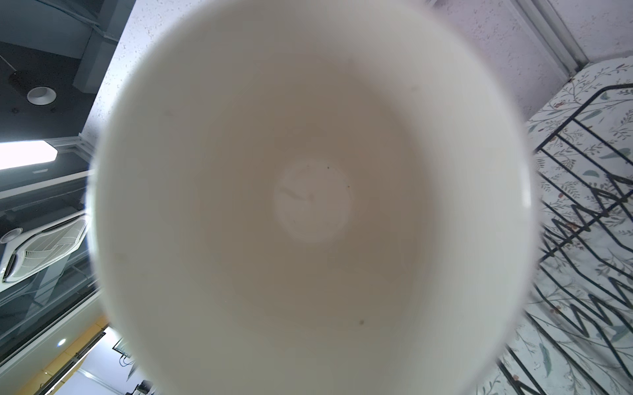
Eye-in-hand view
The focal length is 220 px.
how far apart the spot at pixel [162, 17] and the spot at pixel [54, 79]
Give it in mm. 2374 mm
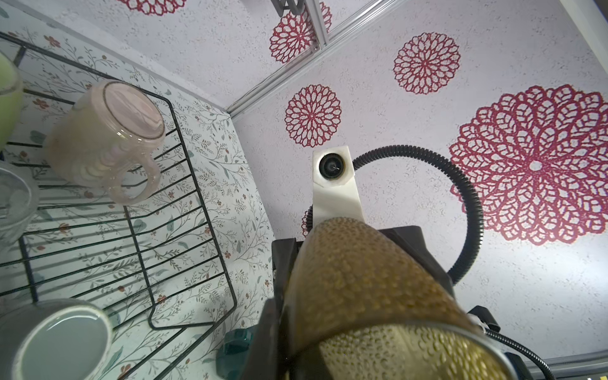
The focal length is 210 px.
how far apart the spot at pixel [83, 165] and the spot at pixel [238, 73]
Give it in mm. 561 mm
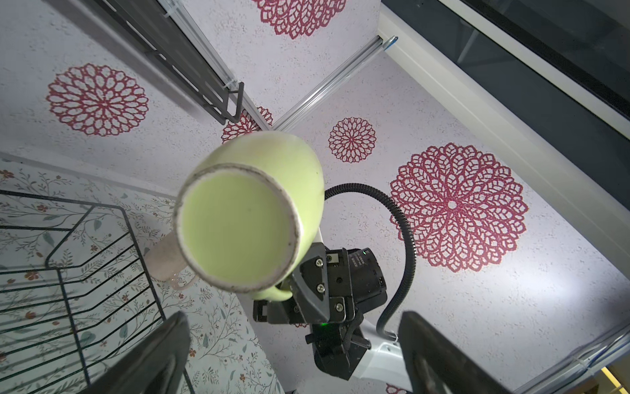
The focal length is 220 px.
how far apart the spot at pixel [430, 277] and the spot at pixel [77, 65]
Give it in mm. 975 mm
